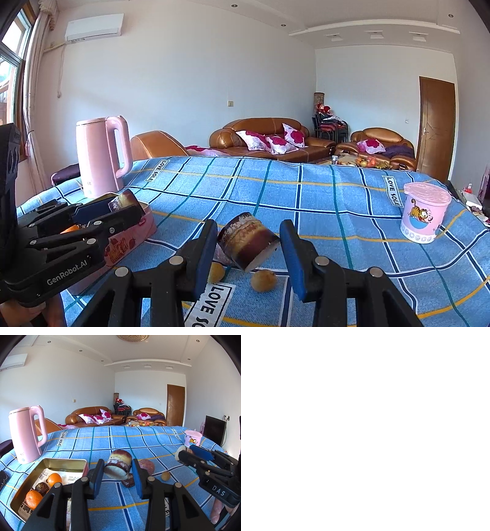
Camera-to-open metal tin at 66,461 range, in m? Answer in a sentence.
The z-distance from the camera to the open metal tin at 66,461 is 0.2 m.

Find the depth of the reddish fruit at 147,466. Measure in m. Answer in a sentence.
In camera coordinates, the reddish fruit at 147,466 has a depth of 0.2 m.

Camera-wise, the surface at 75,402 or the surface at 60,410, which is closer? Answer in a sentence.
Measured from the camera, the closer of the surface at 75,402 and the surface at 60,410 is the surface at 60,410.

Can you tell me whether the surface at 105,507 or the surface at 69,400 is closer to the camera? Answer in a sentence.
Of the surface at 105,507 and the surface at 69,400, the shallower in depth is the surface at 105,507.

